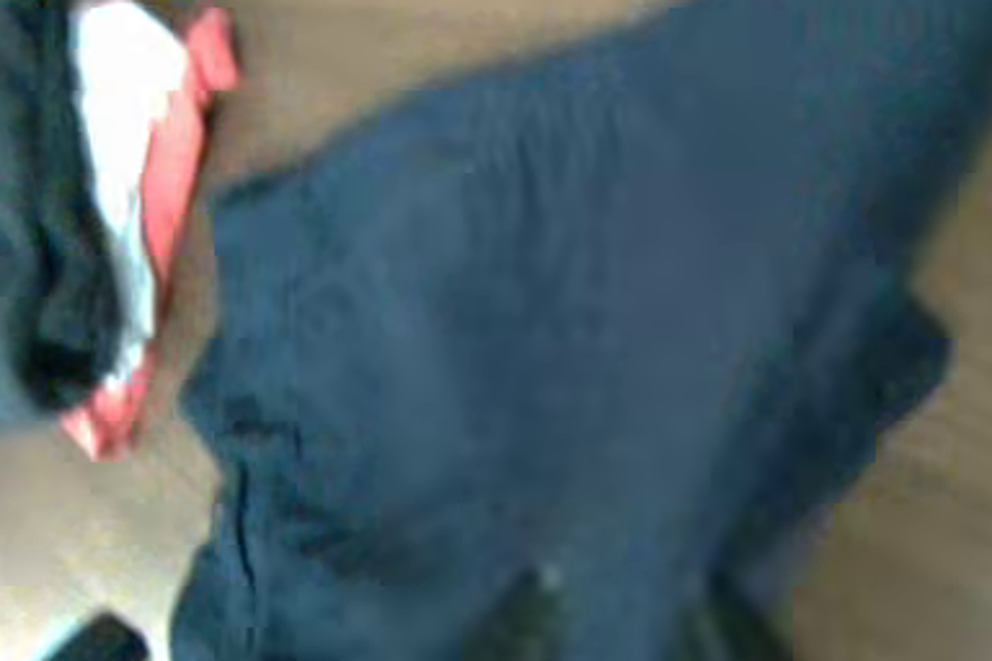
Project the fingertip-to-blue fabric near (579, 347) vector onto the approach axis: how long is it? Still 6.3 inches.
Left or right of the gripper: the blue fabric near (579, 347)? Left.
